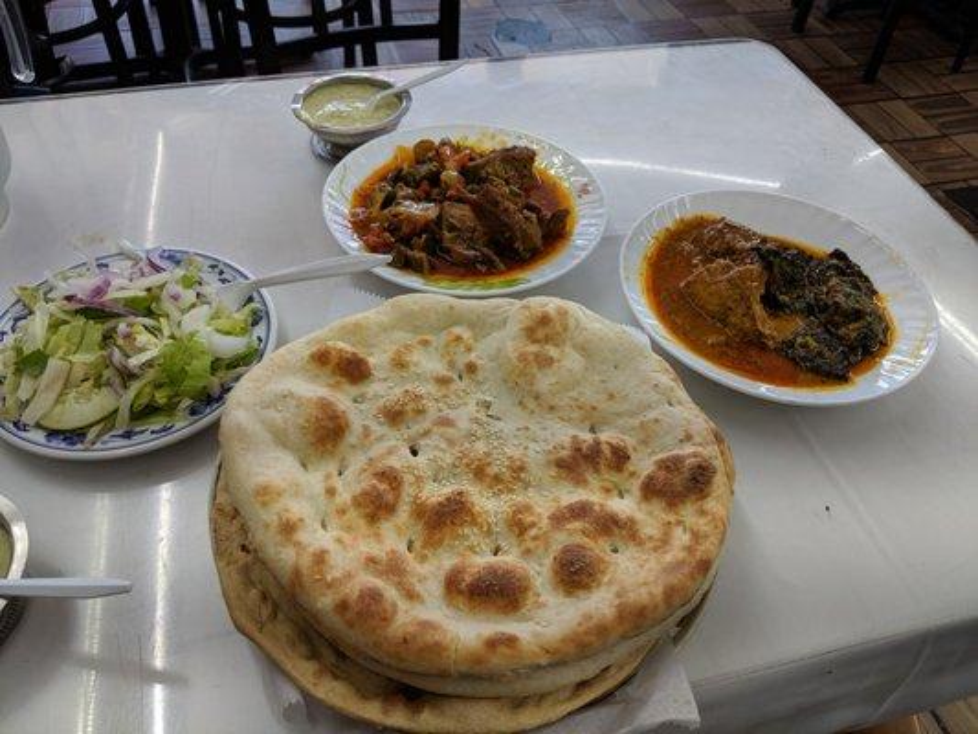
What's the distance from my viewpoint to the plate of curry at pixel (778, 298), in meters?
0.867 m
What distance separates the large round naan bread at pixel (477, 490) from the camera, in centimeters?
68.5 cm
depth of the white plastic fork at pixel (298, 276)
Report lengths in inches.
33.1 in
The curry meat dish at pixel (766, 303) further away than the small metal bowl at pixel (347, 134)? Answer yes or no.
no
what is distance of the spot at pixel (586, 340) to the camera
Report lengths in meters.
0.756 m
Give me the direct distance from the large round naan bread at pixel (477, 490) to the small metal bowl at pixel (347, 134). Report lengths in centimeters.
43.0 cm
